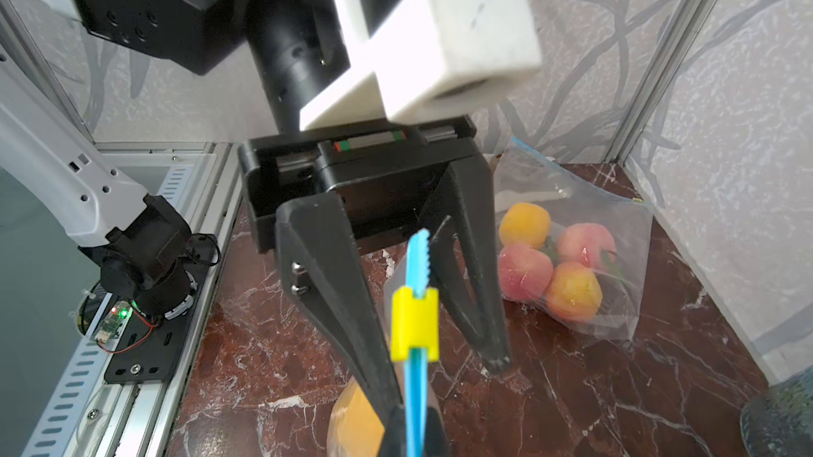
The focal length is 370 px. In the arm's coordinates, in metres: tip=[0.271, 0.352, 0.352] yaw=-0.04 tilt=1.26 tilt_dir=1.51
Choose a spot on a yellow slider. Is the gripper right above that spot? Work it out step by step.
Yellow slider: pixel (413, 317)
Spot straight below the gripper: (412, 421)
Error right in the picture ≈ -0.002 m
Error up in the picture ≈ 0.013 m
Picture right, in the arm's axes = (cos(yaw), sin(yaw)) = (cos(-0.04), sin(-0.04)) = (0.999, -0.040)
Picture up, in the arm's axes = (-sin(yaw), cos(yaw)) = (0.040, 0.999)
Move = error right · picture right + error up · picture up = -0.002 · (0.999, -0.040) + 0.013 · (0.040, 0.999) = (-0.001, 0.013) m
New position = tip + move = (0.271, 0.352) + (-0.001, 0.013) = (0.270, 0.365) m
Length of the move = √((-0.001)² + 0.013²) = 0.013 m
Lined up (within 0.02 m)? 0.013 < 0.02, so yes
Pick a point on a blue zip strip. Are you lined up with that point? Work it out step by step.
Blue zip strip: pixel (417, 271)
Spot straight below the gripper: (412, 421)
Error right in the picture ≈ -0.001 m
Error up in the picture ≈ 0.024 m
Picture right, in the arm's axes = (cos(yaw), sin(yaw)) = (cos(-0.04), sin(-0.04)) = (0.999, -0.040)
Picture up, in the arm's axes = (-sin(yaw), cos(yaw)) = (0.040, 0.999)
Move = error right · picture right + error up · picture up = -0.001 · (0.999, -0.040) + 0.024 · (0.040, 0.999) = (0.000, 0.024) m
New position = tip + move = (0.271, 0.352) + (0.000, 0.024) = (0.271, 0.376) m
Length of the move = √(0.000² + 0.024²) = 0.024 m
Lined up (within 0.02 m)? 0.024 ≥ 0.02, so no
